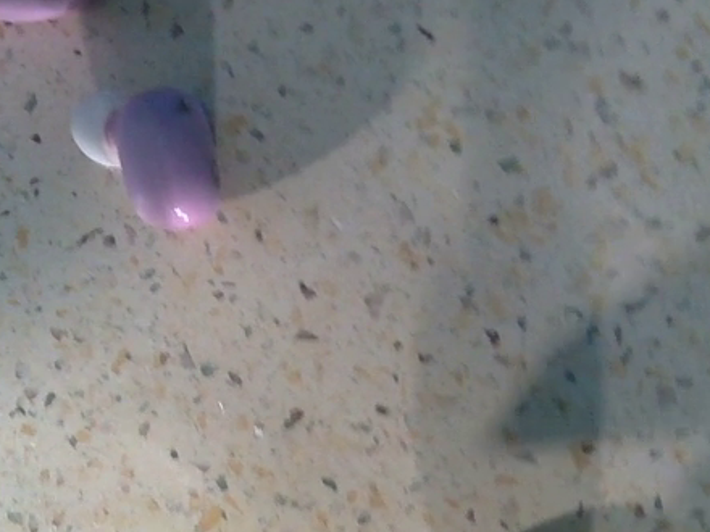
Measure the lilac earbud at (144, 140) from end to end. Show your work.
Physical size ≈ 1.9 cm
Endpoints: (142, 93), (149, 223)
Apparent size = sqrt((149 - 142)^2 + (223 - 93)^2) = 130 px
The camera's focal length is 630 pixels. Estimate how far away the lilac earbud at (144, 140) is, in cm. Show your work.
Depth = focal length * physical size / apparent size = 630 * 1.9 / 130 = 9.2 cm
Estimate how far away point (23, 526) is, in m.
0.120
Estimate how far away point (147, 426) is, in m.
0.113
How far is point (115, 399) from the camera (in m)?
0.114
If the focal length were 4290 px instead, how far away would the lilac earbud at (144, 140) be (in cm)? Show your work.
Depth = focal length * physical size / apparent size = 4290 * 1.9 / 130 = 62.7 cm
